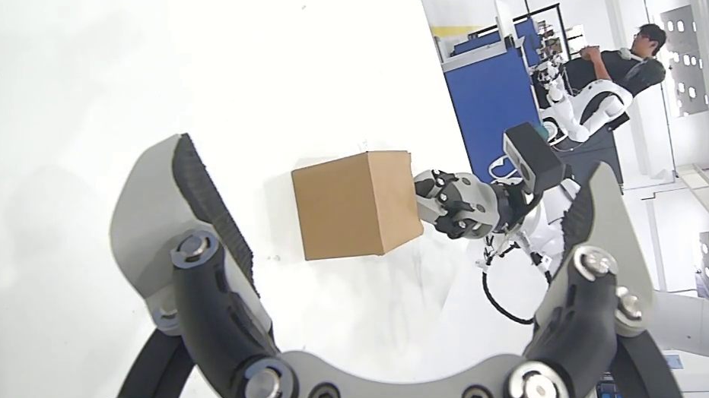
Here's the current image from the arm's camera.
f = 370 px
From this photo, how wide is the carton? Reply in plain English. To fit around the carton, the fingers should spread 10.6 centimetres.
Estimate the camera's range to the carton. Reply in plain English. The carton lies at roughly 29.9 centimetres from the camera.
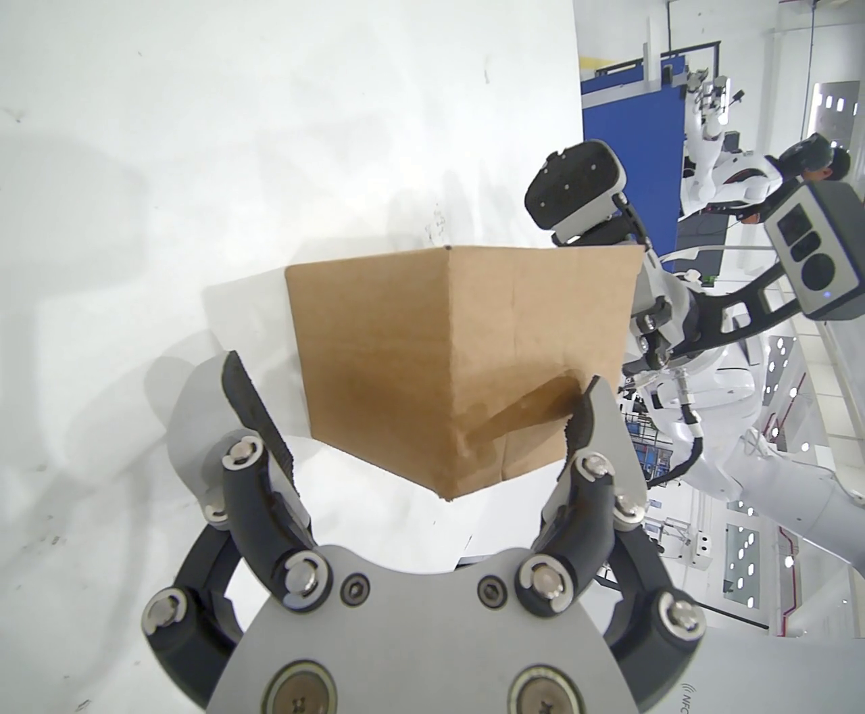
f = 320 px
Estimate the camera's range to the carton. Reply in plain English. The carton lies at roughly 9.2 centimetres from the camera.
